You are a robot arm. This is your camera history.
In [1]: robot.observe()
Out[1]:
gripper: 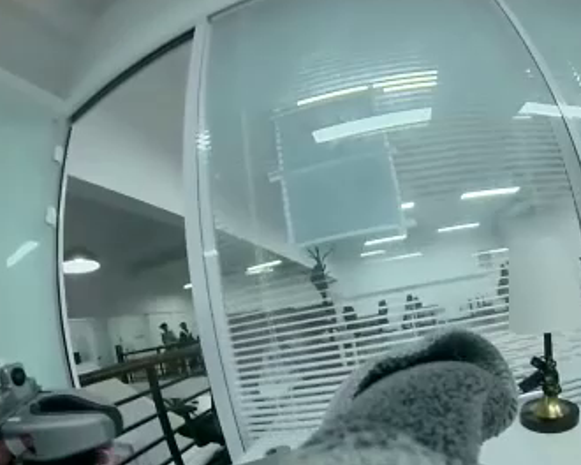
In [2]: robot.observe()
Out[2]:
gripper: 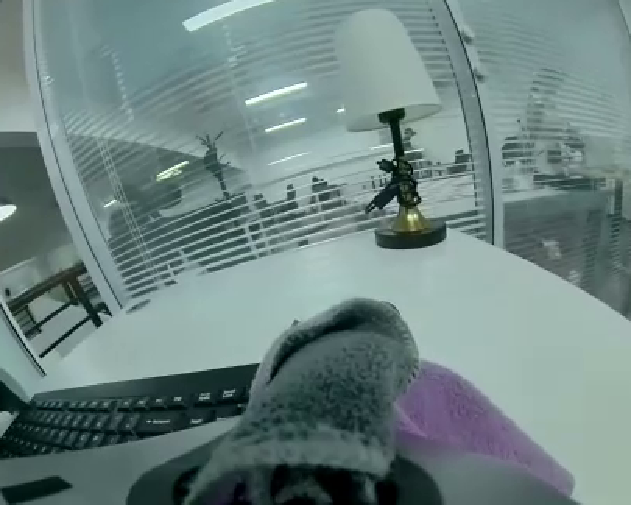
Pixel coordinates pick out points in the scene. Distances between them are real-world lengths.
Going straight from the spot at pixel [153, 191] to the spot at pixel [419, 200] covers 60 cm.
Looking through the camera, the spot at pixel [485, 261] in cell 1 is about 53 cm away.
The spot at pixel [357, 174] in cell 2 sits 54 cm from the camera.
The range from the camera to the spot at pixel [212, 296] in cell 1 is 75 cm.
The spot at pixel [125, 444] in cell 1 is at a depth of 166 cm.
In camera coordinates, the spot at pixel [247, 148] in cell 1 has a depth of 84 cm.
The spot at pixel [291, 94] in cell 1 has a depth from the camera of 83 cm.
